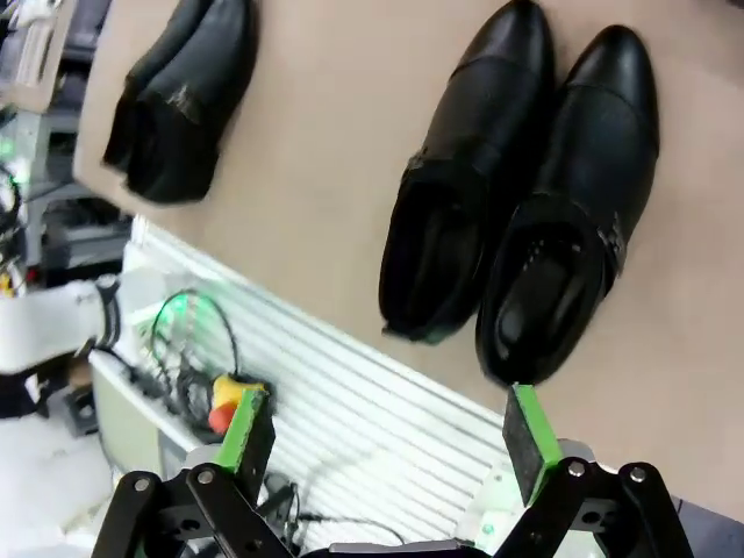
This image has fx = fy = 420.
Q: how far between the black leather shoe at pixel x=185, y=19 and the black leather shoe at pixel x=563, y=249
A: Somewhere around 479 millimeters.
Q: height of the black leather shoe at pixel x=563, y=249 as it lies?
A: I'd say 98 millimeters.
